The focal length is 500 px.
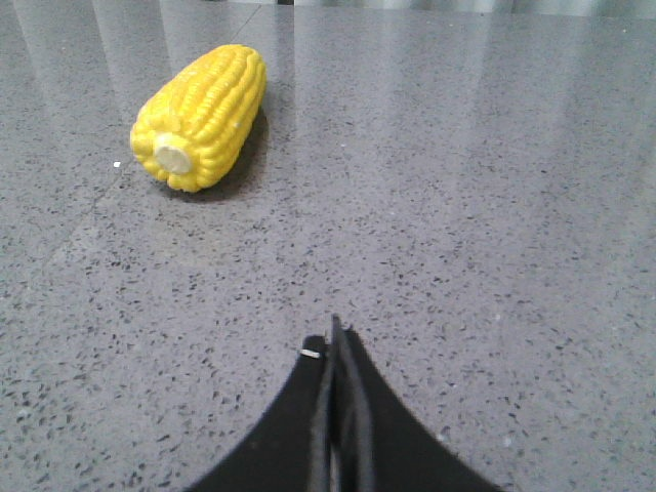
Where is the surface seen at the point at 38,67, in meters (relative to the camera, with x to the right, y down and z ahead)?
(-0.237, -0.138, 0.422)

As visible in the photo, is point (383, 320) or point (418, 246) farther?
point (418, 246)

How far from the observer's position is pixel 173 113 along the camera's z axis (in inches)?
9.35

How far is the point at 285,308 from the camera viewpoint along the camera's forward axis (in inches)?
7.73

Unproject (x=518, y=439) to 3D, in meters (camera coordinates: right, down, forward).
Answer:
(0.058, 0.062, 0.153)

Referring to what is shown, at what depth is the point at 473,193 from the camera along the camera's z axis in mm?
270

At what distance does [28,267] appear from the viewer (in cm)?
21.3

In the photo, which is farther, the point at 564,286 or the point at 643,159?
the point at 643,159

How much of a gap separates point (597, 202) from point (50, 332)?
25.9cm

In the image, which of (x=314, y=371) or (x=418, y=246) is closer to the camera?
(x=314, y=371)

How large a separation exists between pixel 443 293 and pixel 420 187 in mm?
86

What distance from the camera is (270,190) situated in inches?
10.58

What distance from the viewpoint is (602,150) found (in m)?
0.317

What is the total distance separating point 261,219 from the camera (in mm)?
246

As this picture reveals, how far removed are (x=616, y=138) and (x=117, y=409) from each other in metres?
0.328

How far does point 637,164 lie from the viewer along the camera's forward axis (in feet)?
0.987

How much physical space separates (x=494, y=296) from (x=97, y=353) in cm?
15.1

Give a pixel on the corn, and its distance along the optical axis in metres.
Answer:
(200, 118), 0.239 metres
